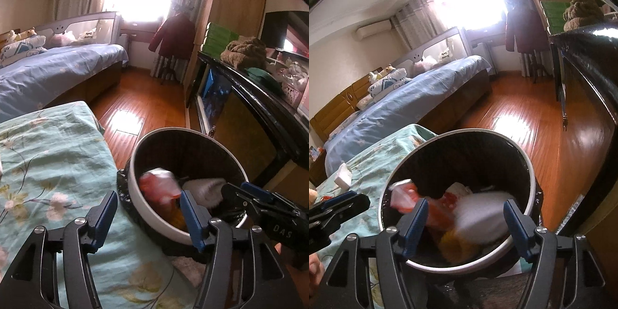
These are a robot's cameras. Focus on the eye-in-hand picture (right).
Q1. Work out how far the spot at (x=357, y=75) is from the camera's viewpoint. In centimetres, please. Return JSON.
A1. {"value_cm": 198.2}

Q2. Checking: how far is the red-and-white wrapper seen at (x=407, y=197) from my camera right now, in centimetres? Return JSON.
A2. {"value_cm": 17.0}

Q3. Judging by depth only, is the spot at (x=449, y=37) nearer to the viewer than the spot at (x=364, y=59)? Return JSON.
A3. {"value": true}

Q4. distance the blurred white wad seen at (x=480, y=214) and the red-and-white wrapper seen at (x=407, y=197)
In centimetres, please. Return JSON.
A4. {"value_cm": 9.6}

Q5. From the camera's point of view, is the spot at (x=542, y=134) or the blurred white wad seen at (x=480, y=214) farther away? Return JSON.
A5. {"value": "spot at (x=542, y=134)"}

Q6. Next, the distance between the spot at (x=449, y=37) and the spot at (x=418, y=126). In centimetres, please. Return JSON.
A6. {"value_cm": 173.1}

Q7. Is the distance from the camera to the spot at (x=456, y=78) smaller than the distance from the camera to the spot at (x=431, y=244)? Return JSON.
A7. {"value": false}

